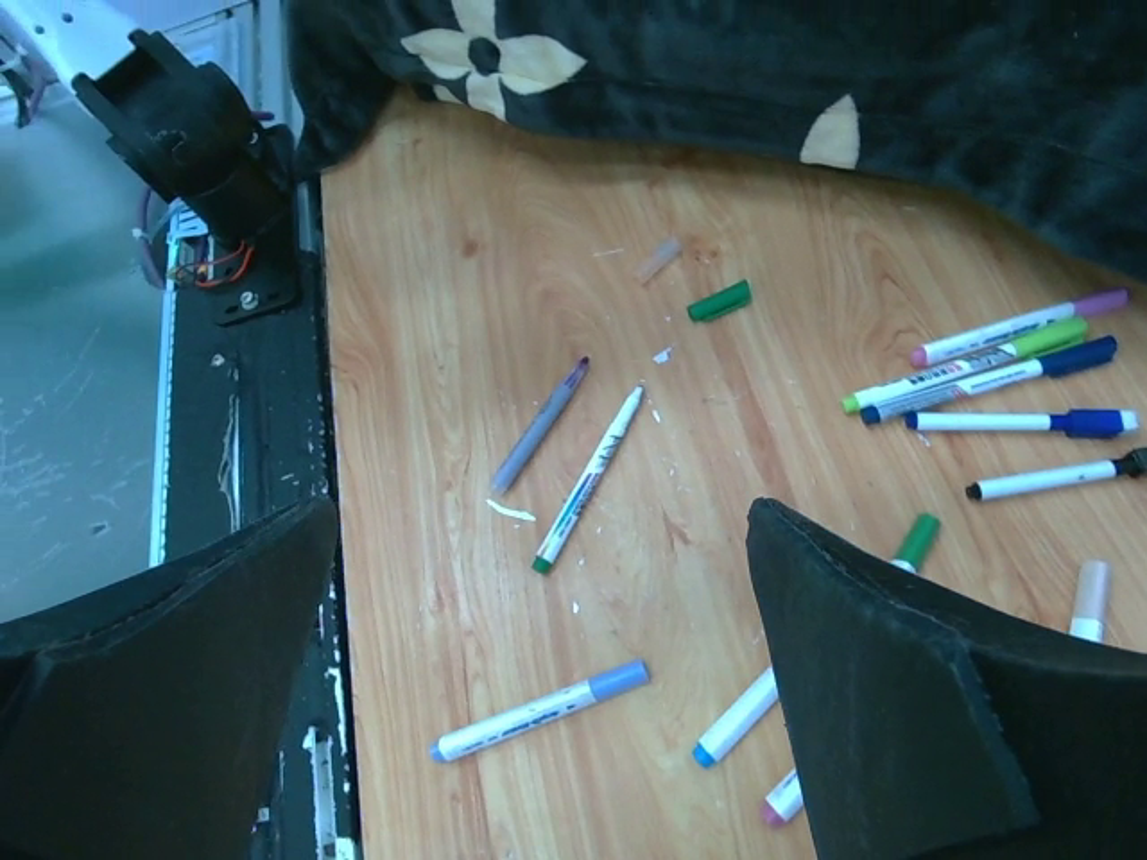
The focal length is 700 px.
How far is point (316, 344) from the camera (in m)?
0.509
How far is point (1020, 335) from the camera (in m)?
0.400
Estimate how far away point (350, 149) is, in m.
0.584
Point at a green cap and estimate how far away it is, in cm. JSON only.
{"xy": [735, 296], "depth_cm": 44.5}
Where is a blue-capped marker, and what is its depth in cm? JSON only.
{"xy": [1094, 353], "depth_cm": 38.4}
